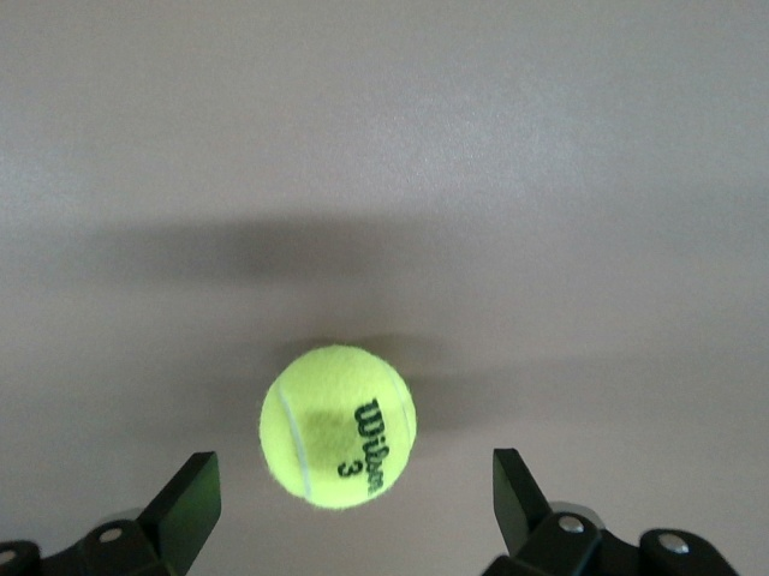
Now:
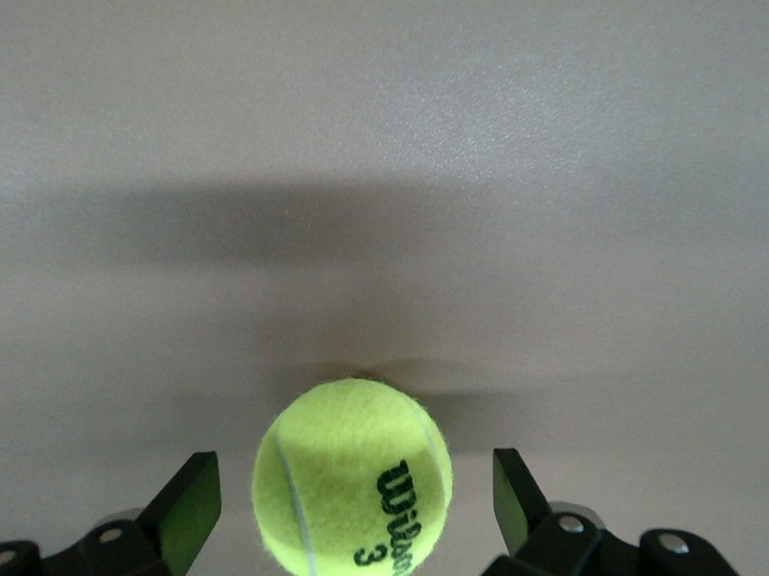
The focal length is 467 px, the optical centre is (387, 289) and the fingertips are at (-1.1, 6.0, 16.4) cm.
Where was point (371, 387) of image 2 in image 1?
[352, 349]
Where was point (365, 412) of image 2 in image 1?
[346, 365]
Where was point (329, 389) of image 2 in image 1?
[319, 352]
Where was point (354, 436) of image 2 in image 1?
[337, 381]
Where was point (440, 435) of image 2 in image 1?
[406, 386]
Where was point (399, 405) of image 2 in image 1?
[373, 361]
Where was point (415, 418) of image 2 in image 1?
[385, 371]
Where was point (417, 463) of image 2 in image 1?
[386, 402]
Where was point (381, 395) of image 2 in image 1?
[359, 355]
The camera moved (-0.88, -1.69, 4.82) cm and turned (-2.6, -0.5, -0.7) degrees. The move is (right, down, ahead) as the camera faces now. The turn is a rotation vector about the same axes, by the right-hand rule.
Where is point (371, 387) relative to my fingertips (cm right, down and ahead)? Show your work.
In image 1: (352, 349)
Lens distortion: small
Corrected for the turn = (352, 349) rotated by (2.6, 0.5, 0.7) degrees = (356, 327)
Shift in y = 327 - 387 = -60 px
Pixels from centre = 327 - 289 = 38 px
Depth = (focal length * move down - pixels from centre * move ahead) / shift = (467 * (-1.69) - 38 * 4.82) / (-60) = (-789.23 - 183.16) / (-60) = -972.39 / (-60) = 16.2 cm
Right of the camera = (x - centre x) * depth / focal length = (371 - 387) * 16.2 / 467 = -0.6 cm
Down from the camera = (y - centre y) * depth / focal length = (387 - 289) * 16.2 / 467 = 3.4 cm
From the fingertips = (right, down, depth) - fingertips = (-0.6, 3.4, 16.2) - (-1.1, 6.0, 16.4) = (0.5, -2.6, -0.2) cm
If I closed now, would that point be between the fingertips? no
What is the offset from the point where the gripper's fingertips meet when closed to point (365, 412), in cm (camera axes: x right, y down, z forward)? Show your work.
In image 1: (346, 365)
Lens distortion: small
Corrected for the turn = (346, 365) rotated by (2.6, 0.5, 0.7) degrees = (350, 343)
Shift in y = 343 - 412 = -69 px
Pixels from centre = 343 - 289 = 54 px
Depth = (focal length * move down - pixels from centre * move ahead) / shift = (467 * (-1.69) - 54 * 4.82) / (-69) = (-789.23 - 260.28) / (-69) = -1049.51 / (-69) = 15.2 cm
Right of the camera = (x - centre x) * depth / focal length = (365 - 387) * 15.2 / 467 = -0.7 cm
Down from the camera = (y - centre y) * depth / focal length = (412 - 289) * 15.2 / 467 = 4.0 cm
From the fingertips = (right, down, depth) - fingertips = (-0.7, 4.0, 15.2) - (-1.1, 6.0, 16.4) = (0.4, -2.0, -1.2) cm
If I closed now, would that point be between the fingertips? no
